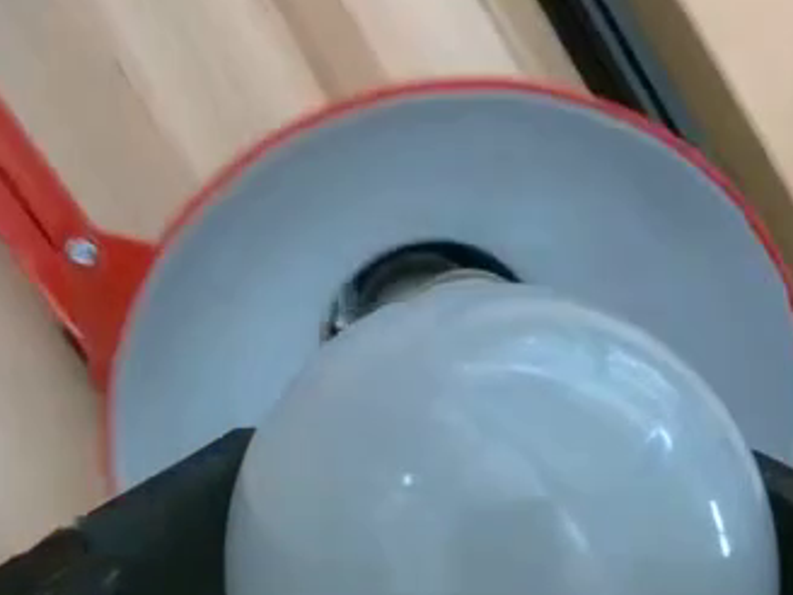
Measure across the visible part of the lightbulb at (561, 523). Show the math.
True size ≈ 5.6 cm
Opposite edges: (230, 523), (770, 523)
Size in the image = 770 - 230 = 540 px
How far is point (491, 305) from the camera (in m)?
0.083
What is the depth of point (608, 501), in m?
0.073
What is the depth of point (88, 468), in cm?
21.4
